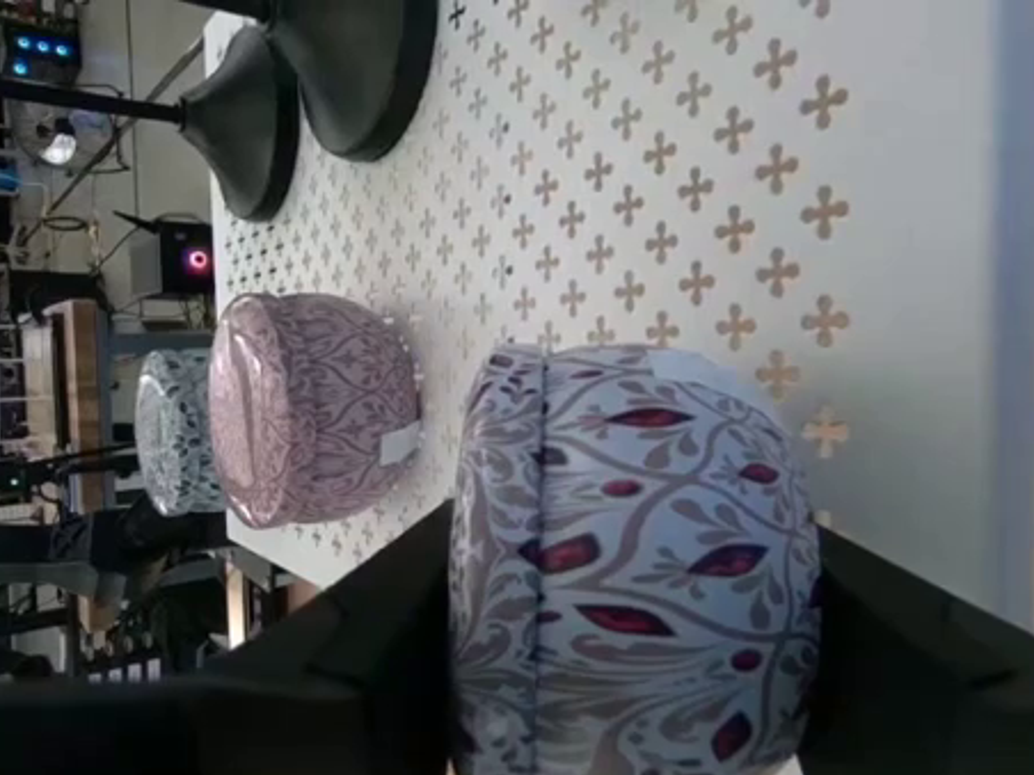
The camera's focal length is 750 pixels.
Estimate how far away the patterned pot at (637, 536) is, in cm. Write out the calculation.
Real size ≈ 3.8 cm
Edge pixels: (451, 584), (813, 584)
Apparent size = 813 - 451 = 362 px
Distance from the camera = focal length * real size / apparent size = 750 * 3.8 / 362 = 7.9 cm
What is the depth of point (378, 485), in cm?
19.4
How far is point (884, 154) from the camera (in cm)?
10.0
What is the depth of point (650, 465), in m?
0.078
